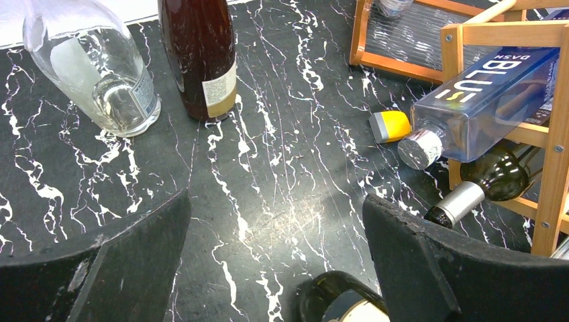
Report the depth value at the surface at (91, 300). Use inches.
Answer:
2.8 inches.
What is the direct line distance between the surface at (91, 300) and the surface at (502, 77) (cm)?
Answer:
35.1 centimetres.
